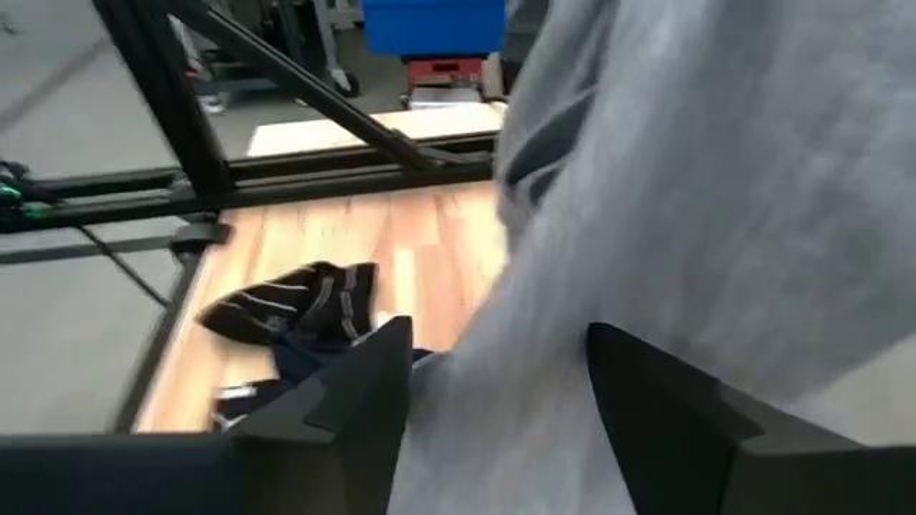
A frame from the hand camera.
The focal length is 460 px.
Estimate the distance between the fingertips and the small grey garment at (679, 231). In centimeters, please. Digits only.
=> 4.7
